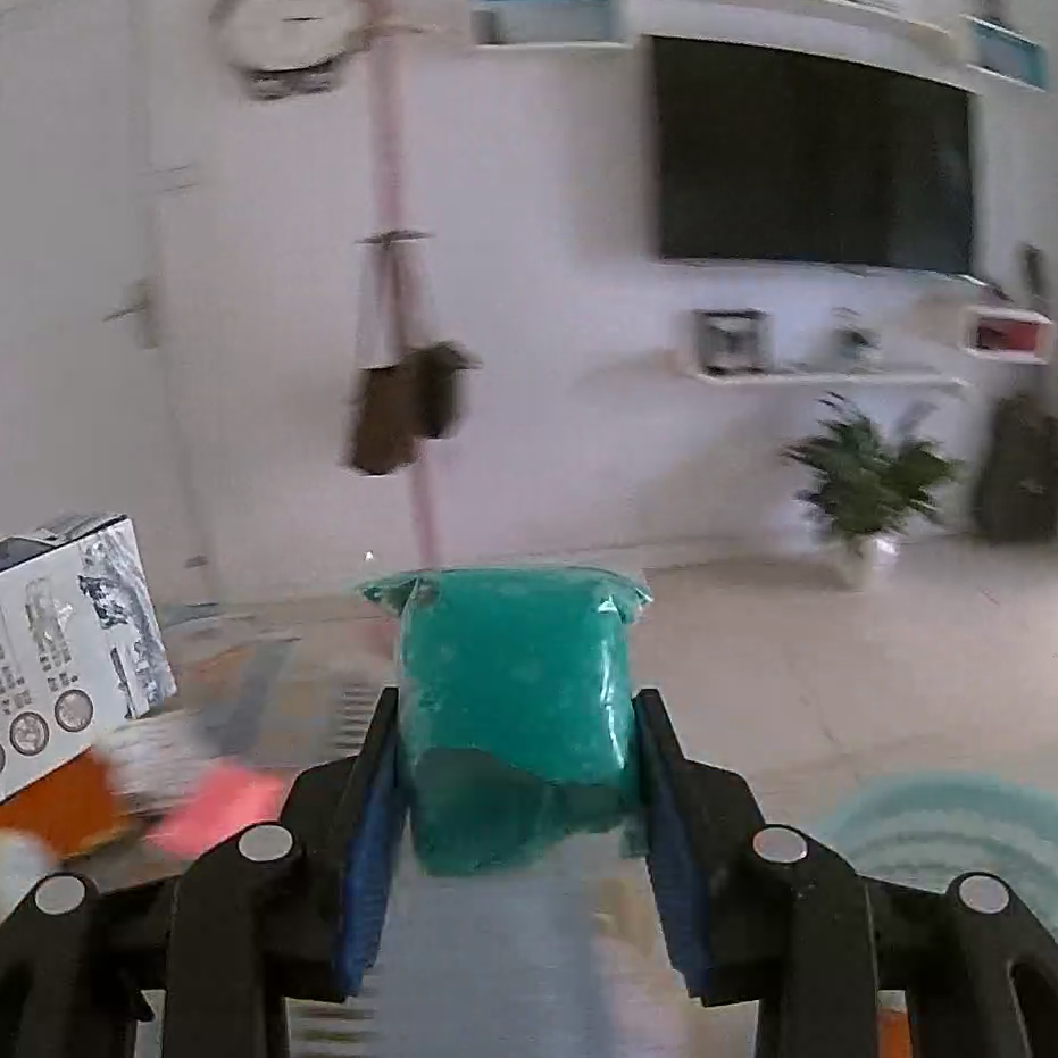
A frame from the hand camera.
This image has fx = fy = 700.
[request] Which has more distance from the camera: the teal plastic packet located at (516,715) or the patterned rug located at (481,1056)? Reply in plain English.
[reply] Of the patterned rug located at (481,1056) and the teal plastic packet located at (516,715), the more distant from the viewpoint is the patterned rug.
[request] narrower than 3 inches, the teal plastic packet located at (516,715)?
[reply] Yes
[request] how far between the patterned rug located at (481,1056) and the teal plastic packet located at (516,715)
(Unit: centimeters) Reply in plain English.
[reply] The teal plastic packet located at (516,715) lies at a distance from the patterned rug located at (481,1056) of about 19.4 centimeters.
